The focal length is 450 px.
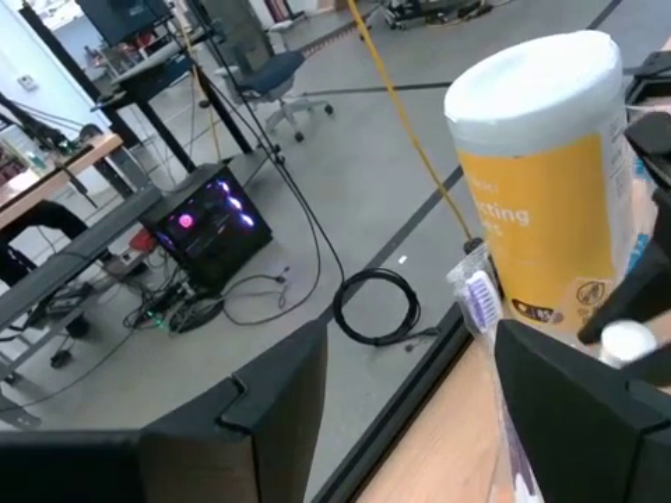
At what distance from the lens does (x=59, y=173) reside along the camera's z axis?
6.839 ft

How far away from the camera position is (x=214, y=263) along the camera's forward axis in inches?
94.05

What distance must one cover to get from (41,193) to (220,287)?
88.6cm

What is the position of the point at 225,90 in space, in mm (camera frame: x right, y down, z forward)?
(-814, -1207, 3451)

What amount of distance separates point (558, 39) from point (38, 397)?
2843mm

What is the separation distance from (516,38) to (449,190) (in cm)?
169.5

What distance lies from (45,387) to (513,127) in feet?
9.371

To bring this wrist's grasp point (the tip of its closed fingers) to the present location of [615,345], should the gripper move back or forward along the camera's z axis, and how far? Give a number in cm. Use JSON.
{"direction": "forward", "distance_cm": 8.8}

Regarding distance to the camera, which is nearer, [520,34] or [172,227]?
[172,227]

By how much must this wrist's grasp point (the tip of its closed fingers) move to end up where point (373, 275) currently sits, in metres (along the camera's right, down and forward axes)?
(0.115, 0.063, 1.427)

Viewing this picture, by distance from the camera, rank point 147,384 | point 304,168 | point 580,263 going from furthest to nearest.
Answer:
point 304,168 > point 147,384 > point 580,263

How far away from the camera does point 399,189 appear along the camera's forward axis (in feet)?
7.644

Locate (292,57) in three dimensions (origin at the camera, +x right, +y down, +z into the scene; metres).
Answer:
(-0.313, -1.446, 3.416)

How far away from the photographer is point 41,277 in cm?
214.1

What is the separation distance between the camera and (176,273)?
2517mm

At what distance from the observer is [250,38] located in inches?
135.69

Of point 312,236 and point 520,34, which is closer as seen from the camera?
point 312,236

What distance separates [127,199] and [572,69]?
2527mm

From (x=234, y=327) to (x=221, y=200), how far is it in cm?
68.4

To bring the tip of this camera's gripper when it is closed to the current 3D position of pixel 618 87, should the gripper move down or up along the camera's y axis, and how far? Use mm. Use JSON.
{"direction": "up", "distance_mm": 115}

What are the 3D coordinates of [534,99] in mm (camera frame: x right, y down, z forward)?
(111, -85, 245)

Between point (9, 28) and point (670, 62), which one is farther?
point (9, 28)

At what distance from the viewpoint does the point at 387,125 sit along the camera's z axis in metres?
2.980

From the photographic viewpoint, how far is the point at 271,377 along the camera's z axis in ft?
0.246

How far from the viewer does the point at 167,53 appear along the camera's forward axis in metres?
2.667

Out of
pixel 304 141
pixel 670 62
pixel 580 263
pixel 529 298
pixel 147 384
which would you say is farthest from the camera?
pixel 304 141

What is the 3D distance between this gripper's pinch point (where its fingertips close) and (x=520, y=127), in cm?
18.8
